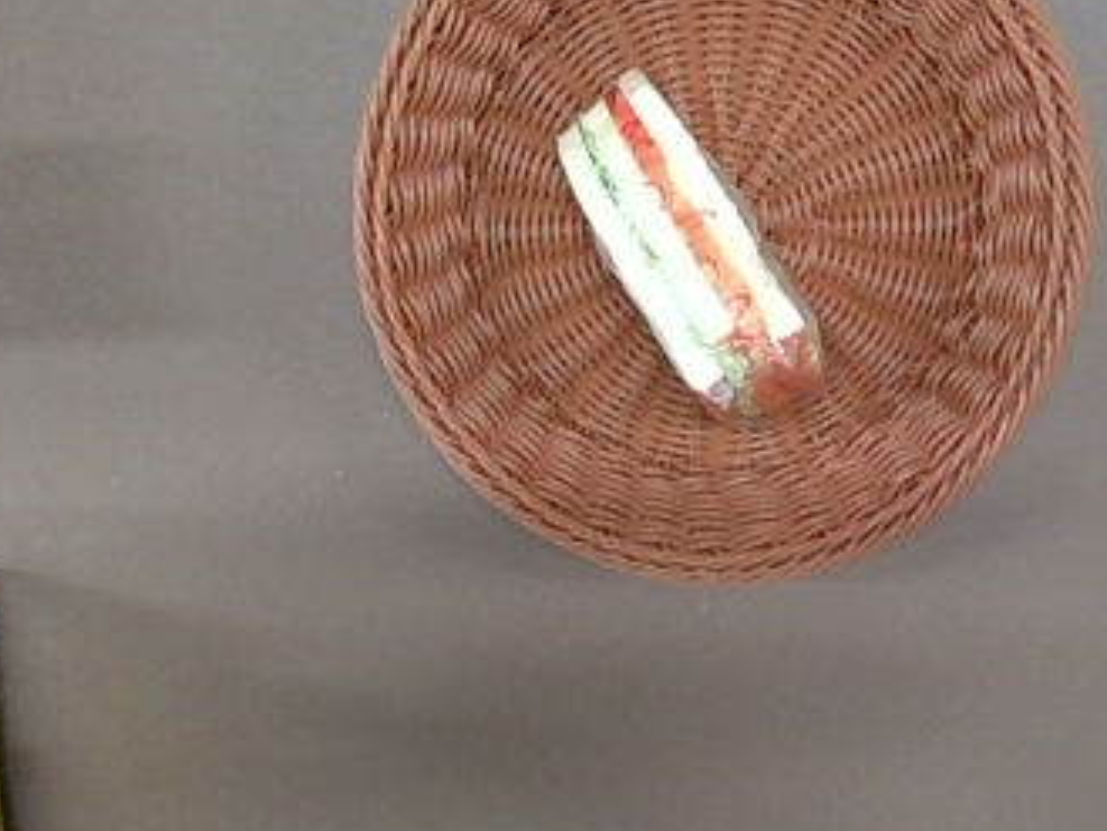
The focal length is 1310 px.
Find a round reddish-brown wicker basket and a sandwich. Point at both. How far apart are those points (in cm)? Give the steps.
Round reddish-brown wicker basket: at (472, 354), depth ≈ 56.5 cm
Sandwich: at (688, 247), depth ≈ 48.0 cm
Gap across the image ≈ 9.9 cm
Depth gap = 56.5 - 48.0 = 8.5 cm
Total distance = sqrt(gap across the image^2 + depth gap^2) = sqrt(9.9^2 + 8.5^2) = 13.0 cm
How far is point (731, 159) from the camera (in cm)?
55.0
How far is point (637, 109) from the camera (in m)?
0.517
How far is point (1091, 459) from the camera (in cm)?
59.8
